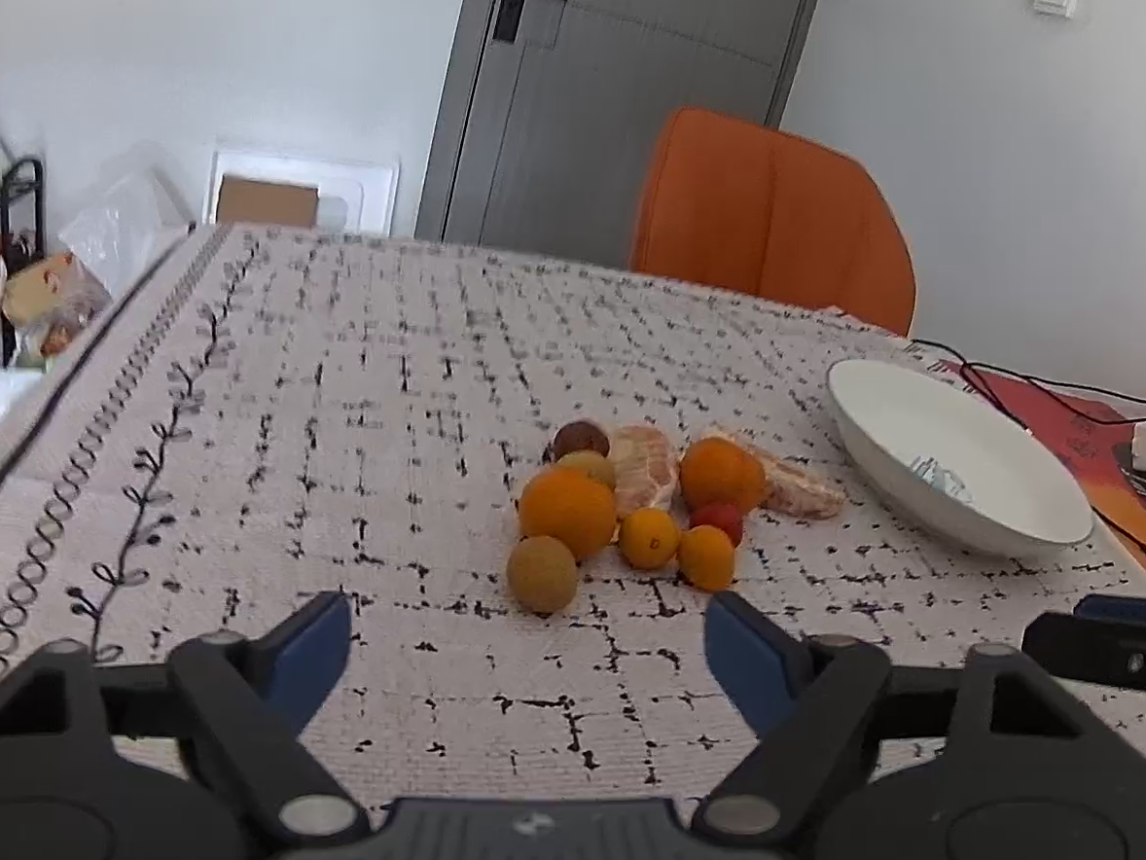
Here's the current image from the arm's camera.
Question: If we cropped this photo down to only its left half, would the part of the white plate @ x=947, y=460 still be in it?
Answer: no

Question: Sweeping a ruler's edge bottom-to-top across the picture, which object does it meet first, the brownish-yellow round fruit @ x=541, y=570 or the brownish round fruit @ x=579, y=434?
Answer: the brownish-yellow round fruit

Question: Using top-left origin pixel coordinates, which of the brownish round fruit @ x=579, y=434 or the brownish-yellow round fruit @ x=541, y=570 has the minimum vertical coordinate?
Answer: the brownish round fruit

